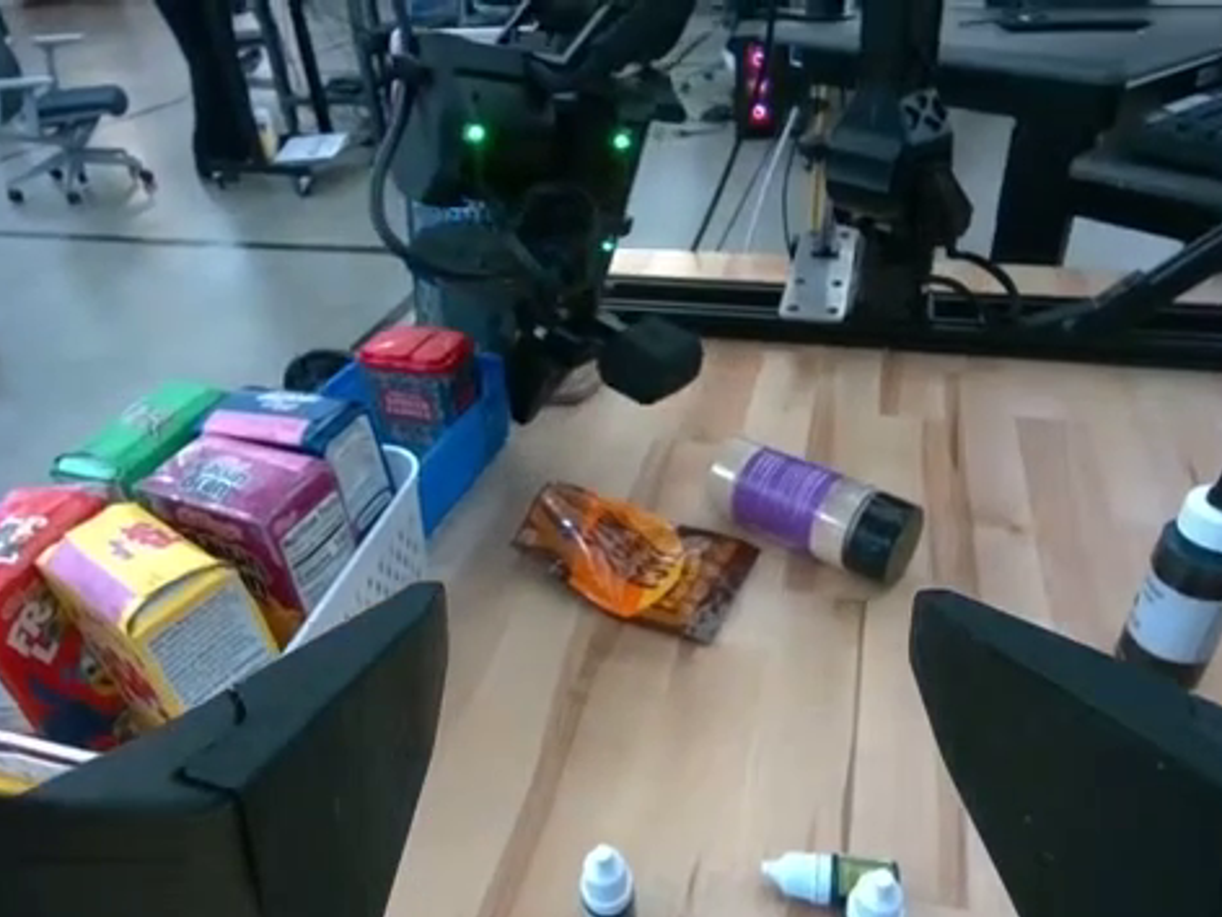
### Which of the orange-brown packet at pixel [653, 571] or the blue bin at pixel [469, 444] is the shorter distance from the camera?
the orange-brown packet

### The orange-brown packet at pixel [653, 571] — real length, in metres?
0.117 metres

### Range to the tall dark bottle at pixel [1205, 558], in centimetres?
32.8 centimetres

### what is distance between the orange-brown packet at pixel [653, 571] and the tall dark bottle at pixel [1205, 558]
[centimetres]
24.4 centimetres

